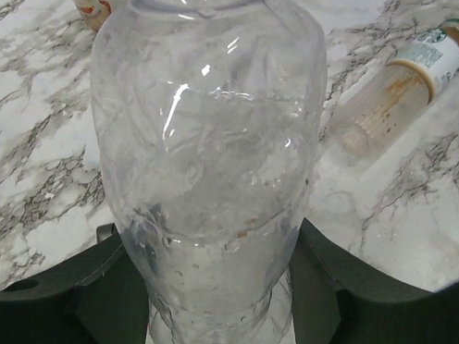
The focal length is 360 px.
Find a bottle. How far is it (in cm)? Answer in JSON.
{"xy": [395, 97], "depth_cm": 30.9}
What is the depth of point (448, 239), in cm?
32.2
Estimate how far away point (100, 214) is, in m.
0.336
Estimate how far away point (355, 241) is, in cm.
32.3
